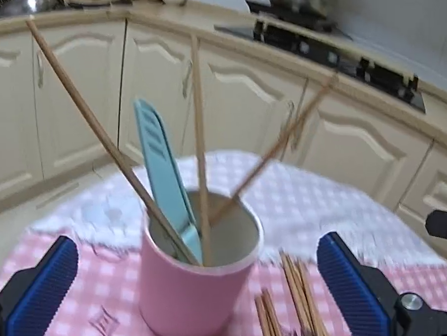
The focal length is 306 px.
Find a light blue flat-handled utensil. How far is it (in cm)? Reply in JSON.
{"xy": [161, 168], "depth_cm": 21.0}
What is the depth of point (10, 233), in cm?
105.4
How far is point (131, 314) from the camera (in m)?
0.234
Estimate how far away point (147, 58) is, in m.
1.203
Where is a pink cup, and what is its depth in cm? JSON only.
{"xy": [199, 280], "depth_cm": 16.7}
